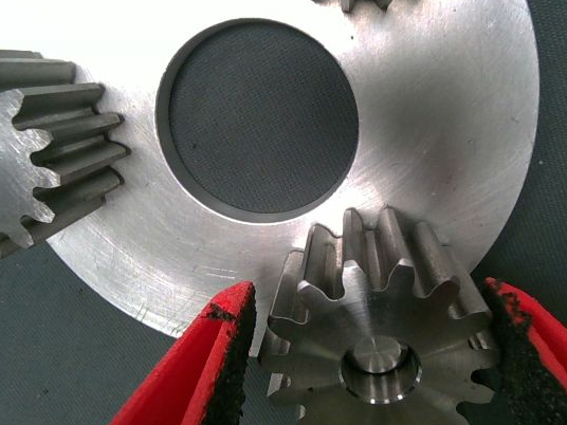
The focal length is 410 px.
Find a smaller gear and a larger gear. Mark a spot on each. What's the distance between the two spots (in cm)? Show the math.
Smaller gear: pixel (52, 155), depth: about 7.9 cm
Larger gear: pixel (377, 340), depth: about 8.6 cm
Offset in the image plane: about 7.5 cm
Depth offset = 8.6 - 7.9 = 0.7 cm
Distance = sqrt(offset in the image plane^2 + depth offset^2) = sqrt(7.5^2 + 0.7^2) = 7.5 cm
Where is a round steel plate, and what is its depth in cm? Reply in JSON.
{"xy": [440, 68], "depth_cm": 9.5}
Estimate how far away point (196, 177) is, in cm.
10.8
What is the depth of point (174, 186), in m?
0.10
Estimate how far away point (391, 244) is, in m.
0.09
